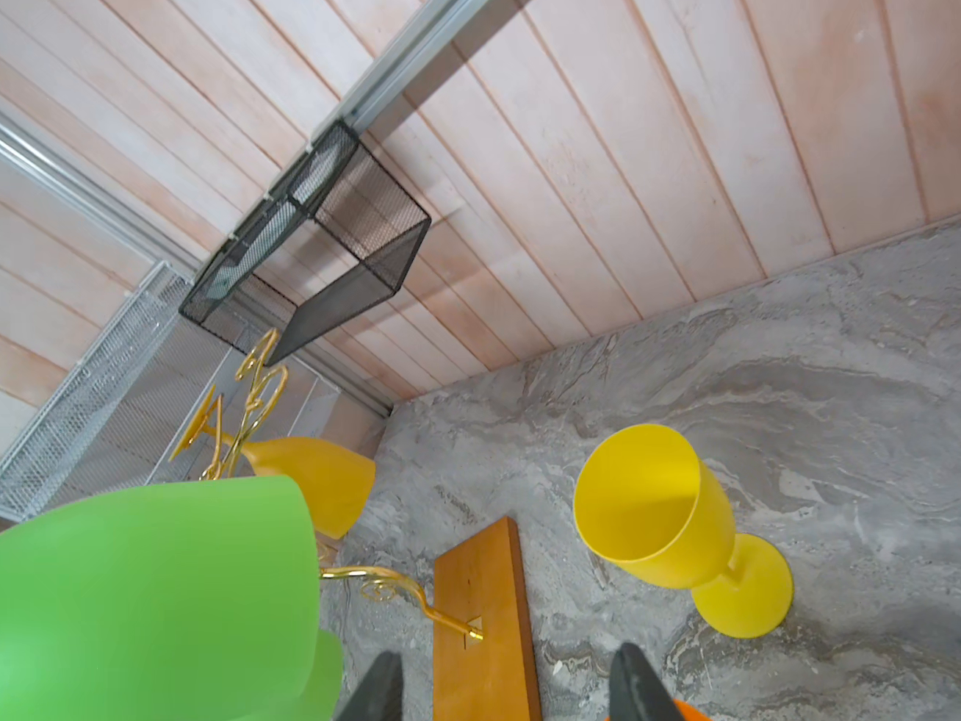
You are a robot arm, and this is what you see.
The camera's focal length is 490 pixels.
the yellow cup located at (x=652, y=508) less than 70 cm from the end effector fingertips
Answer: Yes
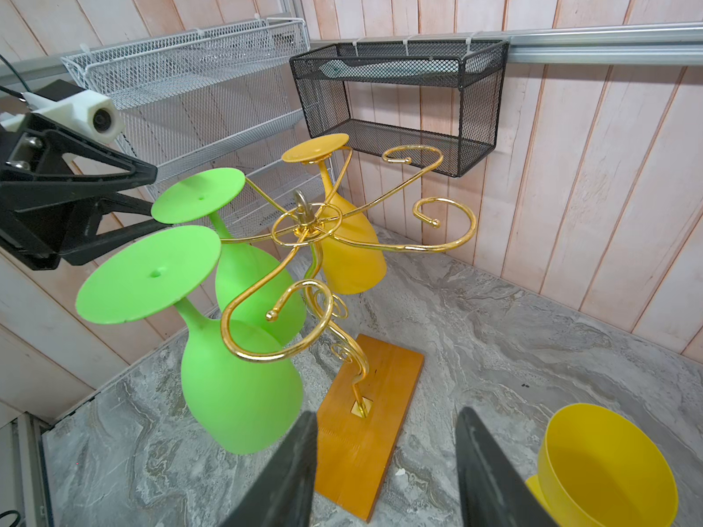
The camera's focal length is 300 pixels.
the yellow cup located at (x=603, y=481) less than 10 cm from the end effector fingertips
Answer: No
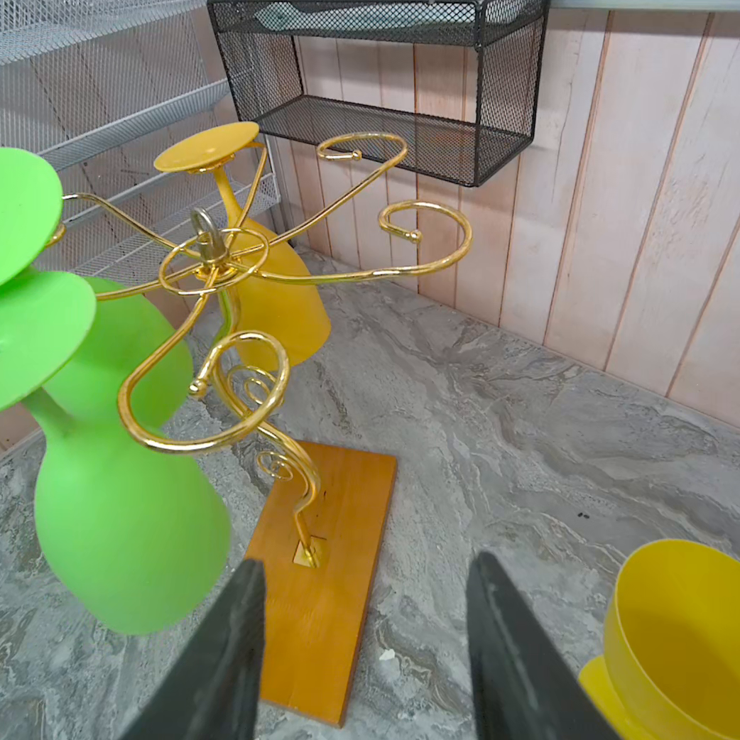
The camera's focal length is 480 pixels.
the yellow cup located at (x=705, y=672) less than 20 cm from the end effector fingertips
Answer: No
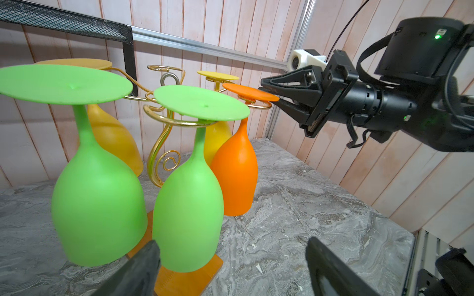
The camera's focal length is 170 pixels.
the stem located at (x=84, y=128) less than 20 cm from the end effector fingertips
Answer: Yes
